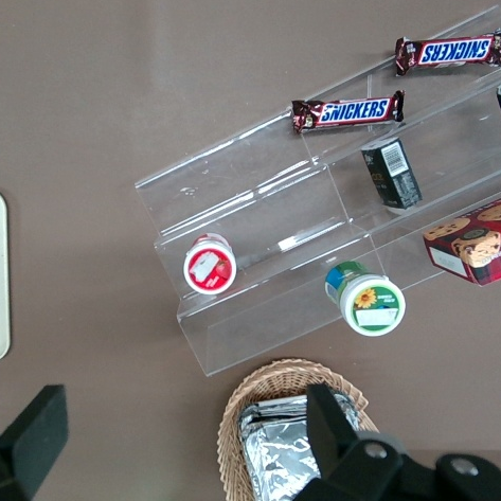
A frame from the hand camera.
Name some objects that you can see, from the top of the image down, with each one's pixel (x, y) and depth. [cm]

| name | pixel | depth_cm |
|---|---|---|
| Snickers chocolate bar | [307, 114] | 50.4 |
| small black box | [387, 162] | 42.8 |
| white tub red lid | [210, 267] | 40.6 |
| white tub green lid | [371, 304] | 35.5 |
| wicker basket | [280, 378] | 58.9 |
| silver foil package | [279, 458] | 52.3 |

